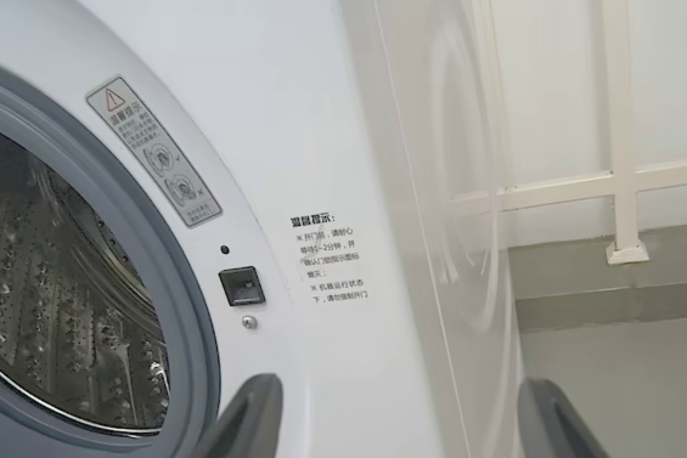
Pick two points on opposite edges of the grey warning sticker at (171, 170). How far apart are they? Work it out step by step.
Real size ≈ 8.2 cm
Edge pixels: (103, 87), (211, 219)
Apparent size = √((211 − 103)² + (219 − 87)²) = 171 px
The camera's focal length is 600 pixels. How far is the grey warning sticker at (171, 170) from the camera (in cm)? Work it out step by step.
Distance = focal length × real size ÷ apparent size = 600 × 8.2 ÷ 171 = 28.8 cm
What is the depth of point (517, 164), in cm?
101.6
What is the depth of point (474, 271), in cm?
44.7
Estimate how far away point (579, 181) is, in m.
0.988
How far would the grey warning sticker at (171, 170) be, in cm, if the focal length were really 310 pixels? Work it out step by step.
Distance = focal length × real size ÷ apparent size = 310 × 8.2 ÷ 171 = 14.9 cm
